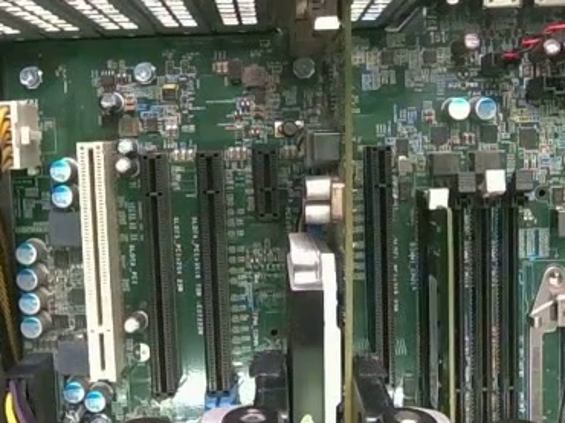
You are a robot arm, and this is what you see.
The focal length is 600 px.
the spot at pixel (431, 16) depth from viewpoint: 21.8 cm.
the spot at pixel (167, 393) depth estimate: 22.9 cm.
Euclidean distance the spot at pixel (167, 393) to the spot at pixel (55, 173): 9.2 cm.
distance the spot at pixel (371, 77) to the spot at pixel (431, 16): 3.1 cm.
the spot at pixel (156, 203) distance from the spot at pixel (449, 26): 12.6 cm.
